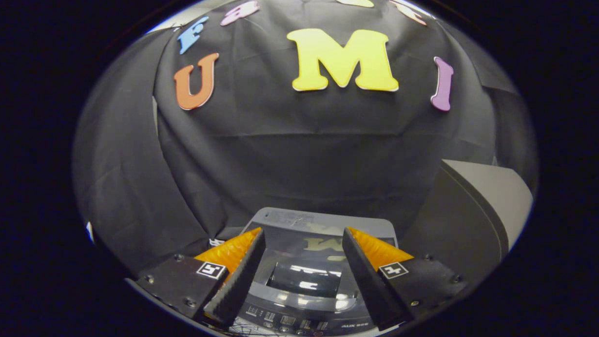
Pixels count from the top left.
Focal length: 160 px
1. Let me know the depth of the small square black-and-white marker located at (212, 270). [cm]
Estimated at 6.1 cm.
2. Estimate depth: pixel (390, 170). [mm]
Close to 576 mm.
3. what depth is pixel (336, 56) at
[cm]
About 38.8 cm from the camera.
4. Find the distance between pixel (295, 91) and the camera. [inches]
The depth is 19.1 in.
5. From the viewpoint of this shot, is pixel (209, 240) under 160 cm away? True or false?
true
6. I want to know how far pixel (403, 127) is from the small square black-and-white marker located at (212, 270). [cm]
They're about 65.0 cm apart.
